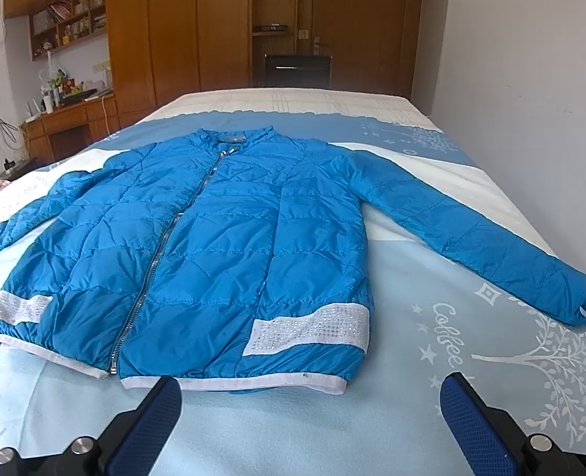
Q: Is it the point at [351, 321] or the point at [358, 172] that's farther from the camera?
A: point at [358, 172]
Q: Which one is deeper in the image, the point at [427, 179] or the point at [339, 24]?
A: point at [339, 24]
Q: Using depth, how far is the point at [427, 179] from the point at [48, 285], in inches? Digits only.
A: 23.9
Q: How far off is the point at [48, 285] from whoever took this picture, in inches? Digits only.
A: 11.6
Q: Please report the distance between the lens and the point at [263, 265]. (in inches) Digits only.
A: 12.4
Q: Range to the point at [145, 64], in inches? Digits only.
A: 79.8
